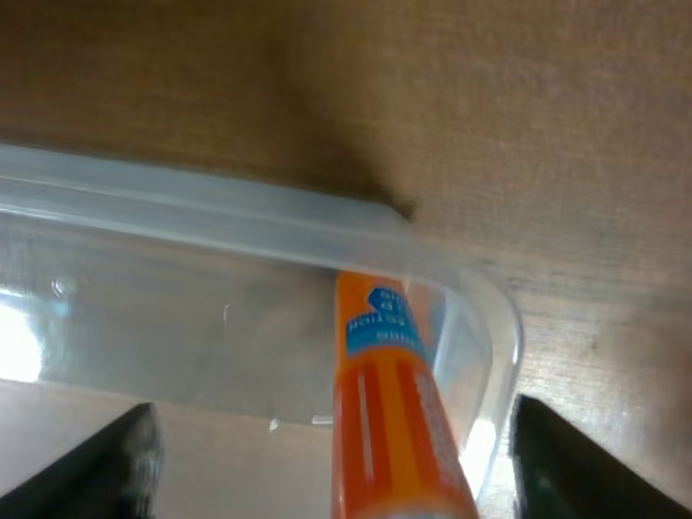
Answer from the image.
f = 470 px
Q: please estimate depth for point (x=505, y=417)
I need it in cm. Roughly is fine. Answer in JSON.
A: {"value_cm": 22}
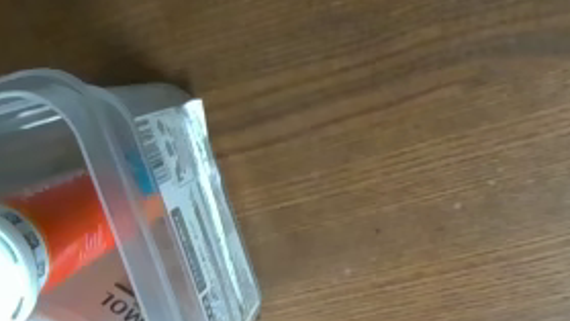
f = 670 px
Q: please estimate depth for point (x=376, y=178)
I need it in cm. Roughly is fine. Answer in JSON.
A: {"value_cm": 28}
